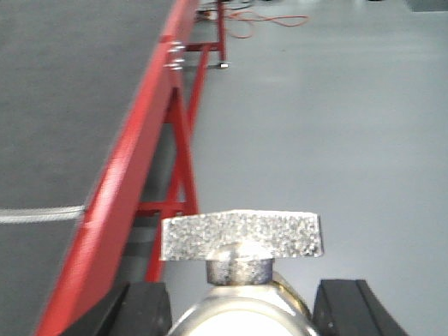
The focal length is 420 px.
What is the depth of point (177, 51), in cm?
110.3
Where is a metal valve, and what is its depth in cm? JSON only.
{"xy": [240, 242], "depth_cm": 19.1}
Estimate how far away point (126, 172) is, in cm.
70.6
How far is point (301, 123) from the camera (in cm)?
201.1
